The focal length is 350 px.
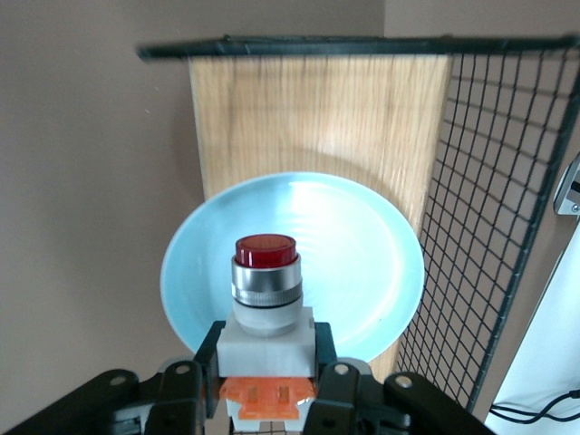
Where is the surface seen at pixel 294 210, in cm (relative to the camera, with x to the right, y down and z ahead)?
(0.1, -0.7, 24.0)

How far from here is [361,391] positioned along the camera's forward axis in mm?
111

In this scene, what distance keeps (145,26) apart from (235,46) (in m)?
0.191

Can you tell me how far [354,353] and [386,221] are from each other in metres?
0.122

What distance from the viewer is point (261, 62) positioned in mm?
199

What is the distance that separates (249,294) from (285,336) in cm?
2.2

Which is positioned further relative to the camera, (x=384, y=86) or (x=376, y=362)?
(x=376, y=362)

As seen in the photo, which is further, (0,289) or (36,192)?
(0,289)

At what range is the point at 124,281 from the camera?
443 mm

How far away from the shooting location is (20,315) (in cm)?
45.4

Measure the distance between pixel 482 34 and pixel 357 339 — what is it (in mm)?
316

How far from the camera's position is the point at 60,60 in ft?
1.077

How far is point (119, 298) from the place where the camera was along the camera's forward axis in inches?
17.86

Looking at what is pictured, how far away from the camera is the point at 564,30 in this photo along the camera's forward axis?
1.134 feet

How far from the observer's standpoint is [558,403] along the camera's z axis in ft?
2.091

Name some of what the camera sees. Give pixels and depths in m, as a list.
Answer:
- red button (265, 299): 0.130 m

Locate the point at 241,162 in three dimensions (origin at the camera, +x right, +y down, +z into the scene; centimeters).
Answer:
(-3.3, -3.8, 22.8)

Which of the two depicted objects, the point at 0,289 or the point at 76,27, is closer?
the point at 76,27
